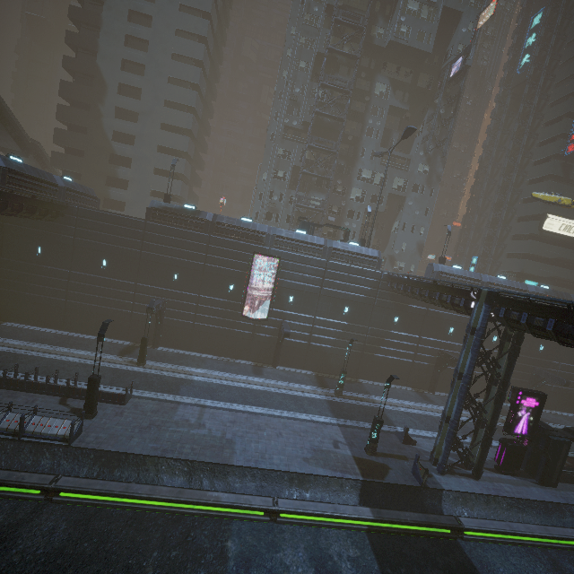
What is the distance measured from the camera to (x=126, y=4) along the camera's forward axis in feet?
121

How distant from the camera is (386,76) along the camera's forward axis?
41.3 m

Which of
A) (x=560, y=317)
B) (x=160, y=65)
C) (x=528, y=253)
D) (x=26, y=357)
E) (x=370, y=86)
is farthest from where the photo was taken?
(x=528, y=253)

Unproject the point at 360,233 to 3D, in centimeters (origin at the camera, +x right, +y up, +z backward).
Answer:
(1154, 843, -4531)

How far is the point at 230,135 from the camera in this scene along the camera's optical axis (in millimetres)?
69500

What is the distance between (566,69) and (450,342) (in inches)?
1881

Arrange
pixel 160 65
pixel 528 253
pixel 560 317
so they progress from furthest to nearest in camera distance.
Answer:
pixel 528 253 → pixel 160 65 → pixel 560 317

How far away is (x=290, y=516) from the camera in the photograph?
14.0m

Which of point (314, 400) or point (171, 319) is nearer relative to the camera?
point (314, 400)

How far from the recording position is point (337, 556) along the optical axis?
12.8 metres

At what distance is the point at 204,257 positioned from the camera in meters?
28.1

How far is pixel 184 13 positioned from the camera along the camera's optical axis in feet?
123

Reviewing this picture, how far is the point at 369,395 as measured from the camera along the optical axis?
27906 mm

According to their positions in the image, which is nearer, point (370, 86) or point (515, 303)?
point (515, 303)

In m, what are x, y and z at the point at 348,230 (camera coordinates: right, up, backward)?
(6.90, 6.40, -32.25)

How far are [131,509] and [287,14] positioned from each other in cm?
9701

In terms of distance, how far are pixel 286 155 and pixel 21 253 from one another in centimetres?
3274

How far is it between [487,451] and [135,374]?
82.7ft

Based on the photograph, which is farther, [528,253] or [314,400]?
[528,253]

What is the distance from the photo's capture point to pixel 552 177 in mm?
44031

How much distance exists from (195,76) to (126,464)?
146ft

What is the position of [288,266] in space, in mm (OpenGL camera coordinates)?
(136, 2038, -28984)

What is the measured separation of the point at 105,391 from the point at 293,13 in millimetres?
53434
